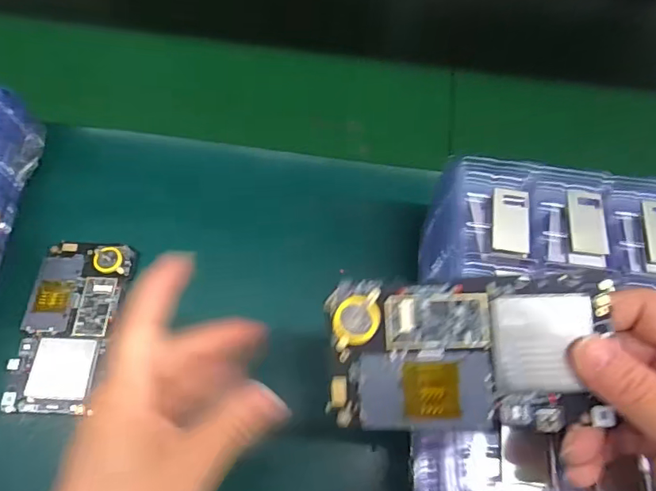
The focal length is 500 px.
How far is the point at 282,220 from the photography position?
431mm

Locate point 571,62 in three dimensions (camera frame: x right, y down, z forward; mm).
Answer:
(549, -412, 1110)

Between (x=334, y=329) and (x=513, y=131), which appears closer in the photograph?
(x=334, y=329)

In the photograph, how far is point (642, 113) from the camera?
39.22 inches

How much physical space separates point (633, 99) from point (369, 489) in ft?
3.37

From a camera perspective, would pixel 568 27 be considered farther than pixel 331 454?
Yes

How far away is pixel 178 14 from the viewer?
2.233 feet

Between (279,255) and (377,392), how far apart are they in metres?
0.23

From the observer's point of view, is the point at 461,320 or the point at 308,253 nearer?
the point at 461,320

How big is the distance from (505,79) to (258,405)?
1.22 metres

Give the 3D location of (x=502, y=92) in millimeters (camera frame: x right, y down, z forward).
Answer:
(446, -392, 1262)

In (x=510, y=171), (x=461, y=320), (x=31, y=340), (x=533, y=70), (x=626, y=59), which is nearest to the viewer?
(x=461, y=320)

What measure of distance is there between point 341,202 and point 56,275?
0.22 metres

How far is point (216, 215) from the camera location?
441mm

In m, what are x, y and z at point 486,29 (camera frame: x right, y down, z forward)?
(0.394, -0.537, 1.228)

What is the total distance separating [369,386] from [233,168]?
0.870ft

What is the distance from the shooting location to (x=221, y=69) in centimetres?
51.4

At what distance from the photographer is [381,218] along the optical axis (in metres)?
0.40

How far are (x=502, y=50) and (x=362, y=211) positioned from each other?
3.310ft

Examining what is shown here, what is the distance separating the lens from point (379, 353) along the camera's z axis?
0.748 feet

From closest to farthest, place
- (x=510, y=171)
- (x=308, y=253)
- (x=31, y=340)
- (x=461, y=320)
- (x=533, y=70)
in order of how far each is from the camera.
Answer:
(x=461, y=320) < (x=510, y=171) < (x=31, y=340) < (x=308, y=253) < (x=533, y=70)

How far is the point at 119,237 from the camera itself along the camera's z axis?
1.437 feet

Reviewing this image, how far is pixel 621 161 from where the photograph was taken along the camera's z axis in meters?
1.05
